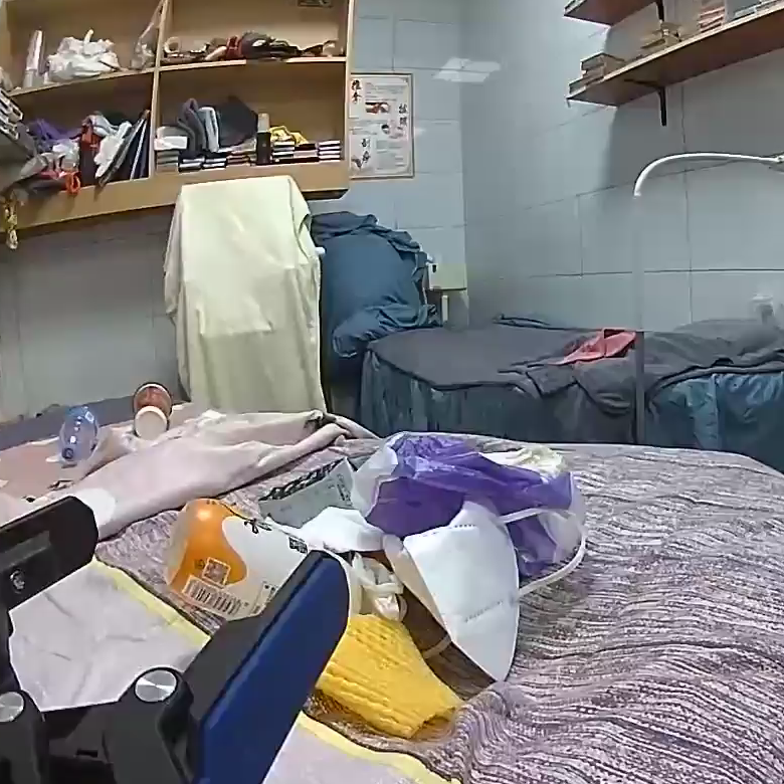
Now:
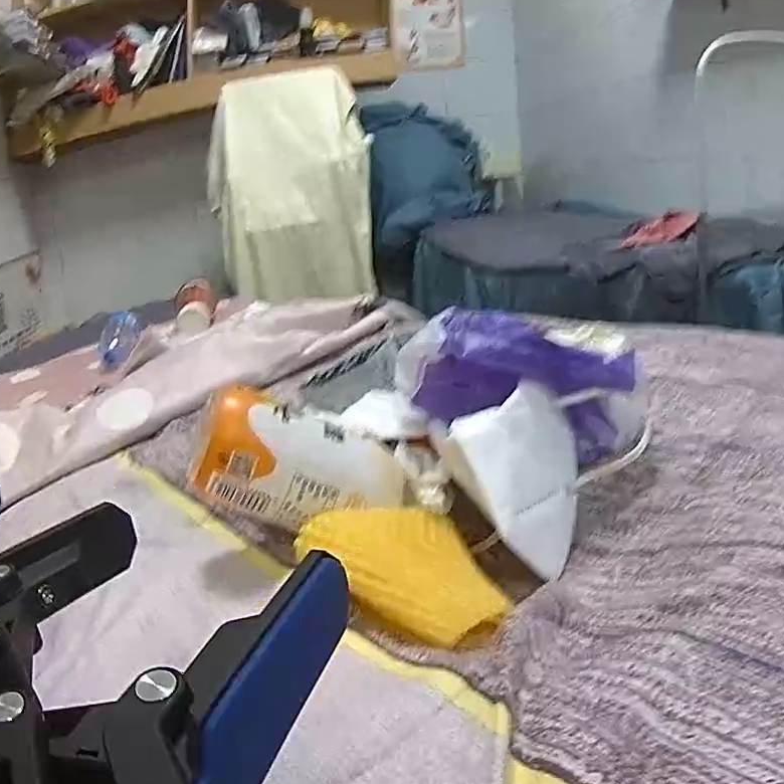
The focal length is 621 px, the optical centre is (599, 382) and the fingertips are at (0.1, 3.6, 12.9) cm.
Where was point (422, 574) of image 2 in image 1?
[381, 673]
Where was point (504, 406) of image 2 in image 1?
[451, 524]
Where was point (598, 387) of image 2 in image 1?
[538, 506]
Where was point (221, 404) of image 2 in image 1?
[195, 514]
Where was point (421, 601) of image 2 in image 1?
[381, 696]
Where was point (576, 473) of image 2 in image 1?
[518, 584]
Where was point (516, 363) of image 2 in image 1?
[462, 485]
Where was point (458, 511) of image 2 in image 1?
[412, 618]
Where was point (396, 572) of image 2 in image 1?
[358, 671]
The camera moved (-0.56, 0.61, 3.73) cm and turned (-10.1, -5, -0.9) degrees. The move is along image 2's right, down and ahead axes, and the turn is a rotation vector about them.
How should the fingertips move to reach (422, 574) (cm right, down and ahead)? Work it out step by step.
Same point in image 1: (381, 673)
Lens distortion: too large to triangulate
Estimated depth ≈ 26.3 cm
Right of the camera ≈ -8.0 cm
Down from the camera ≈ 8.7 cm
From the fingertips = (right, down, depth) - fingertips = (-8.0, 8.7, 26.3) - (0.1, 3.6, 12.9) = (-8.1, 5.1, 13.4) cm
Between the fingers? no
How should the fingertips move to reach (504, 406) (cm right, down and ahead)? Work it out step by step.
Same point in image 1: (451, 524)
Lens distortion: small
Corrected for the turn = (451, 524) rotated by (10.1, 5, 0.9) degrees = (509, 409)
Shift in x = 509 - 504 = 5 px, too small to triangulate
Estimated depth ≈ 32.9 cm
Right of the camera = (x - centre x) × depth / focal length = (504 - 599) × 32.9 / 621 = -5.0 cm
Down from the camera = (y - centre y) × depth / focal length = (406 - 382) × 32.9 / 621 = 1.3 cm
From the fingertips = (right, down, depth) - fingertips = (-5.0, 1.3, 32.9) - (0.1, 3.6, 12.9) = (-5.1, -2.3, 20.0) cm
Between the fingers? no
